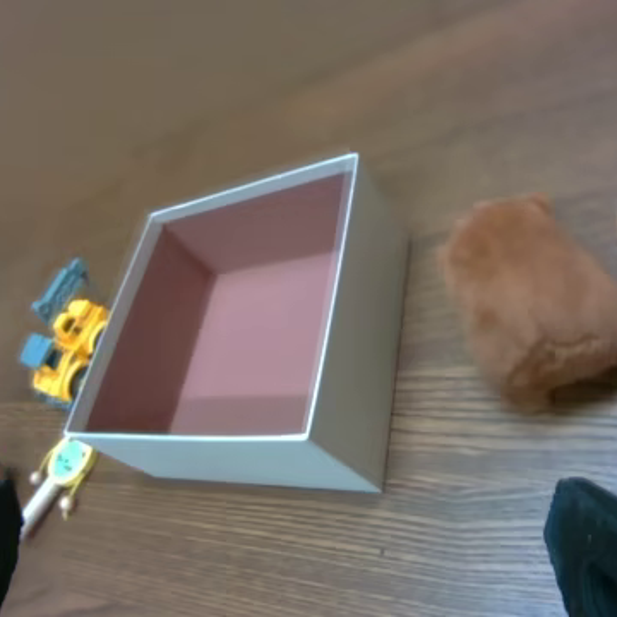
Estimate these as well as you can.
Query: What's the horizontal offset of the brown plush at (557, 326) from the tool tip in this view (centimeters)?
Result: 12.7 cm right
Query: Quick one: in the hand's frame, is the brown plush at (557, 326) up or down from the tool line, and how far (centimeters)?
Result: 4.2 cm down
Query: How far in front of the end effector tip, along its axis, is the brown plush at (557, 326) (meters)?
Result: about 0.154 m
